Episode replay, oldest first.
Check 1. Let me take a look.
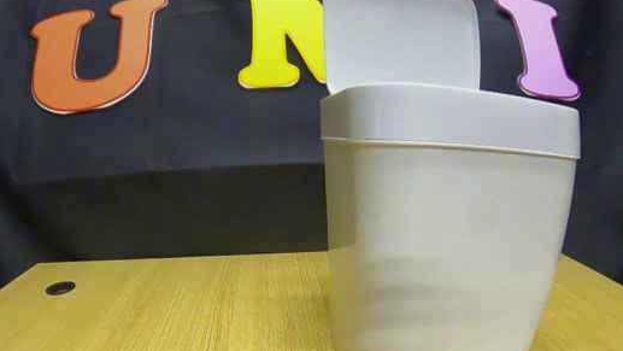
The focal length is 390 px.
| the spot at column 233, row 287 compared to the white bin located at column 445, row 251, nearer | the white bin located at column 445, row 251 |
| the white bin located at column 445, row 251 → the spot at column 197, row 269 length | 48.1 cm |
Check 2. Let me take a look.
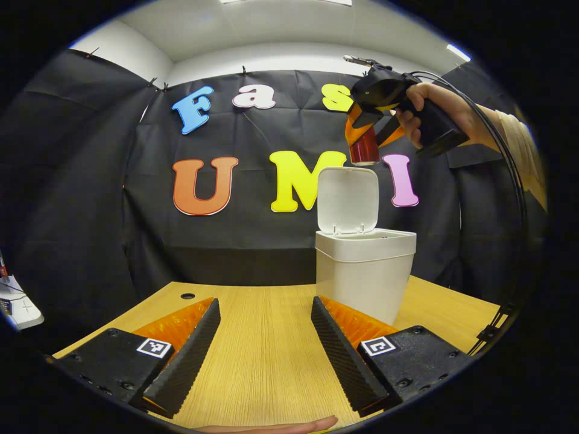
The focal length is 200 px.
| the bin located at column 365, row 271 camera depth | 29.9 cm |
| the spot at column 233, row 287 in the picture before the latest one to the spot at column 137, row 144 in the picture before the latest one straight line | 34.5 cm |
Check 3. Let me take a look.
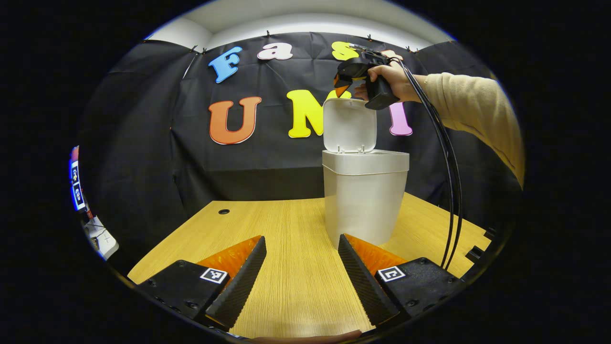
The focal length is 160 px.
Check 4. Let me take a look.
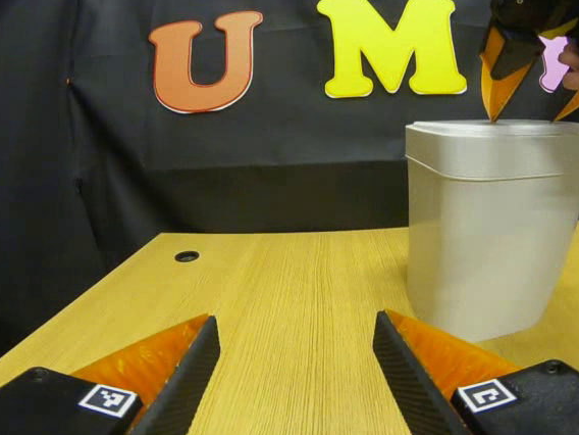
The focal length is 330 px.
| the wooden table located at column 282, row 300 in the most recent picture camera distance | 47.6 cm |
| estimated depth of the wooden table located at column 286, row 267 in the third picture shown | 28.7 cm |
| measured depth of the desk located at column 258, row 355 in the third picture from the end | 28.4 cm |
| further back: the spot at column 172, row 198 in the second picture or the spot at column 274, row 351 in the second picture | the spot at column 172, row 198 in the second picture |
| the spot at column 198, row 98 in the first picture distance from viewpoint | 66.3 cm |
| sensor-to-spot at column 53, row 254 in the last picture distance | 67.4 cm |
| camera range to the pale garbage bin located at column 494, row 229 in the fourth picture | 26.1 cm |
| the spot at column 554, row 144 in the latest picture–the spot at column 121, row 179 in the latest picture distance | 86.8 cm |
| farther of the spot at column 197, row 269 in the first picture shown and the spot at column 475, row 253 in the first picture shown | the spot at column 197, row 269 in the first picture shown |
